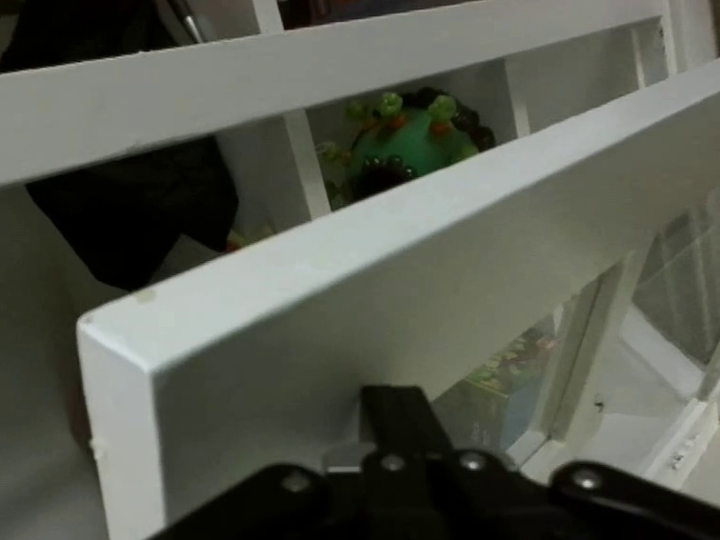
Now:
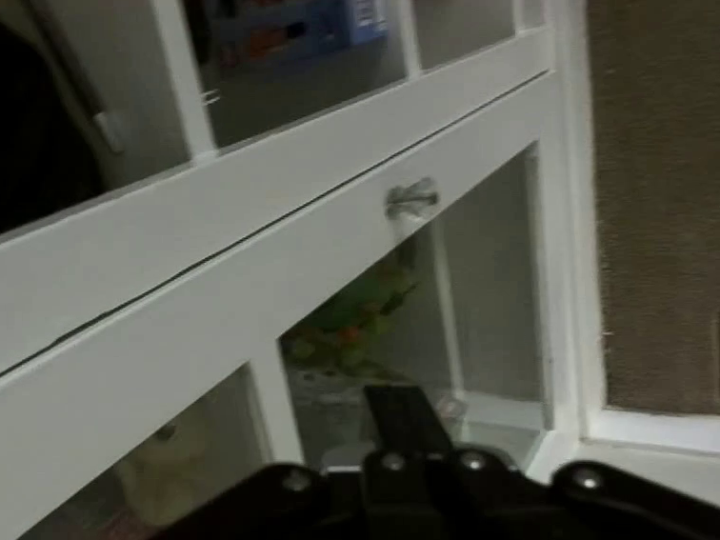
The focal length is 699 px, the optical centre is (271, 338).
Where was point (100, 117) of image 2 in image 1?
[189, 19]
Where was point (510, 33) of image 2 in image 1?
out of view
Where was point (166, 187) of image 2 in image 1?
[233, 45]
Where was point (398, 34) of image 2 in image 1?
out of view
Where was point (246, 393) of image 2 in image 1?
hidden
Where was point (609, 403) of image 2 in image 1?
out of view
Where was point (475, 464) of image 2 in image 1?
on the gripper
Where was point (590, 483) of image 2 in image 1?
on the gripper
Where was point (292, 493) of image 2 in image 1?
on the gripper
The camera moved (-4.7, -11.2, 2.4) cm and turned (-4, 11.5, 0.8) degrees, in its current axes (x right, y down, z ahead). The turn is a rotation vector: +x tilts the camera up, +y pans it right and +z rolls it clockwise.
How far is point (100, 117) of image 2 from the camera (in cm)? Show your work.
In image 1: (189, 19)
Lens distortion: small
Corrected for the turn = (189, 19) rotated by (4, -11.5, -0.8) degrees = (30, -57)
Shift in y = -57 - 117 = -174 px
Pixels from centre = -57 - 338 = -395 px
Depth = (focal length * move down - pixels from centre * move ahead) / shift = (699 * (-11.2) - (-395) * 2.4) / (-174) = (-7828.8 - (-948)) / (-174) = -6880.8 / (-174) = 39.5 cm
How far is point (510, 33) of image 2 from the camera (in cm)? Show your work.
In image 1: out of view, so can't triangulate
Estimated depth ≈ 80.6 cm
